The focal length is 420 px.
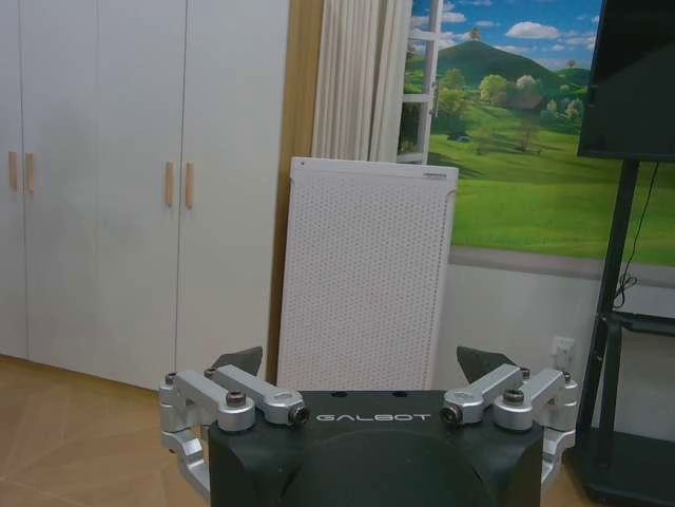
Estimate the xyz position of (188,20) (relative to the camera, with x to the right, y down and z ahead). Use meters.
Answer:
(-0.530, -0.846, 1.473)

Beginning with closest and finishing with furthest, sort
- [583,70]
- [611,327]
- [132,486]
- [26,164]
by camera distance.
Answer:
[132,486] < [611,327] < [583,70] < [26,164]

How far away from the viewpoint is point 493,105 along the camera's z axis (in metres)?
1.702

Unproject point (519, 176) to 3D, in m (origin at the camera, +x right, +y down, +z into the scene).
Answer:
(0.751, -0.336, 1.708)

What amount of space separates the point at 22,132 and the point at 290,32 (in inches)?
48.07

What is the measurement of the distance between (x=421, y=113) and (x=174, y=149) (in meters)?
1.018

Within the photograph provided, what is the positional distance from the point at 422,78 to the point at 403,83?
0.268ft

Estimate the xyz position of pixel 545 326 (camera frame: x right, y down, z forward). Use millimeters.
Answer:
(882, 289, 1750)

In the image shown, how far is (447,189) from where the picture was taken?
1.293 metres

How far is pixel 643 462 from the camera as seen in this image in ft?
4.862

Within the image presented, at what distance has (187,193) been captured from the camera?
5.120 ft

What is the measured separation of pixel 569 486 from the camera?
4.745 feet

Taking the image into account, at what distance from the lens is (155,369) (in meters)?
1.704

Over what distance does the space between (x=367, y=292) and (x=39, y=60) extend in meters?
1.601

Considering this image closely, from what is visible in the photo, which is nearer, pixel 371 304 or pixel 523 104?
pixel 371 304

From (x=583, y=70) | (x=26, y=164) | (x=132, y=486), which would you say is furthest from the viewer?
(x=26, y=164)

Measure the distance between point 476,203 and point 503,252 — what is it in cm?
24.0

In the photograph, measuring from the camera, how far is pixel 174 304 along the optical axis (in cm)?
163.9

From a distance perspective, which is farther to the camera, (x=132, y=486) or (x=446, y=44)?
(x=446, y=44)

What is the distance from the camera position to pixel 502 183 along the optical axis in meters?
1.729

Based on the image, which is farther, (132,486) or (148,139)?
(148,139)

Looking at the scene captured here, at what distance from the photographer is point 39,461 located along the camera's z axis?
1.356 m

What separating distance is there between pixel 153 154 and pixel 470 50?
1.337m
